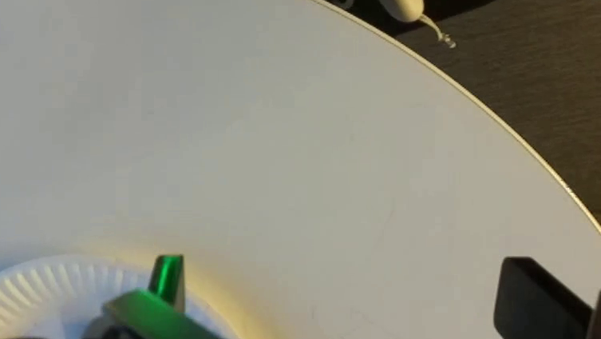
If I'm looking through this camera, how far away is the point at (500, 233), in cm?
35 cm
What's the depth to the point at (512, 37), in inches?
53 in
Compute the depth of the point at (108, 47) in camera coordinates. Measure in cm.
33 cm
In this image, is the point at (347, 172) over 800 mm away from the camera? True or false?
False
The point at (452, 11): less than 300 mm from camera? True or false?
False
